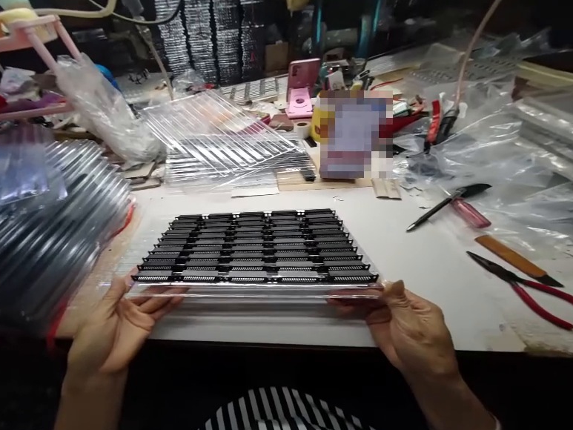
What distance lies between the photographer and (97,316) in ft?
0.594

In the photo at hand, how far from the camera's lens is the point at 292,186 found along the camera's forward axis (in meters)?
0.490

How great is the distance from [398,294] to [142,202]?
0.473 m

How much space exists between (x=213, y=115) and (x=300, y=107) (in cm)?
27.8

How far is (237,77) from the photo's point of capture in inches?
95.03

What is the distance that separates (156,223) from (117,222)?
0.083 metres

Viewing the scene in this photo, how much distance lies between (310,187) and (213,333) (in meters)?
0.371

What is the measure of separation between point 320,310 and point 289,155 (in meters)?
0.385

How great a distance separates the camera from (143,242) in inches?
12.63

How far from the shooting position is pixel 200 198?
0.456 m

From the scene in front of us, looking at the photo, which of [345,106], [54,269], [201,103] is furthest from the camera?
[201,103]

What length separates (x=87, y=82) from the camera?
0.435 m

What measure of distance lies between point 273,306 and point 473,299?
0.248 meters

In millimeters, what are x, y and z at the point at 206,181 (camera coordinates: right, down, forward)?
(-175, -99, 489)

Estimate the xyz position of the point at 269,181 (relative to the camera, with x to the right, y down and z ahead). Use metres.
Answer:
(-0.040, -0.095, 0.509)

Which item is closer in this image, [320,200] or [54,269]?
[54,269]

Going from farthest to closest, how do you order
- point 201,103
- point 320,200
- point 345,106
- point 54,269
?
point 201,103 > point 345,106 > point 320,200 > point 54,269

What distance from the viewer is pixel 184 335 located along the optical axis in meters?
0.250

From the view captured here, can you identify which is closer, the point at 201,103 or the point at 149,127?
the point at 149,127

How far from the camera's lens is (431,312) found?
25.5 cm

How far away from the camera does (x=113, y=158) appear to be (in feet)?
1.744

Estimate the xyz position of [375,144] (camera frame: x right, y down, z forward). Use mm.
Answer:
(155, -174, 493)
